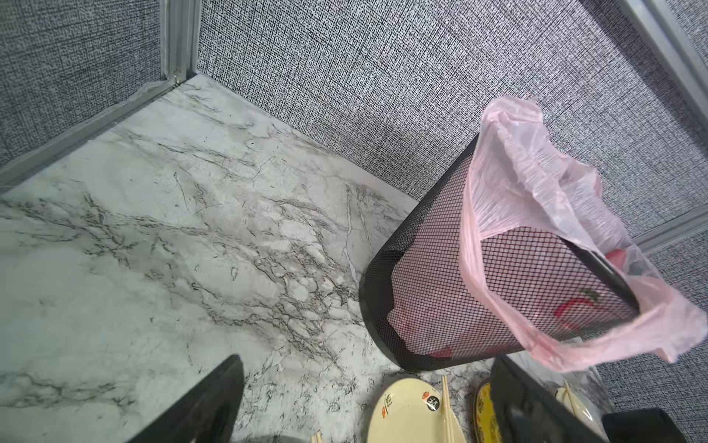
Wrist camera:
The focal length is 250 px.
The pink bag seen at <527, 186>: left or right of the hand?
right

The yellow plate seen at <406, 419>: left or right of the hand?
right

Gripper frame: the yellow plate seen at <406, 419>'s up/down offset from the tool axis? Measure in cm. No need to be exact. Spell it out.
twenty-five centimetres down

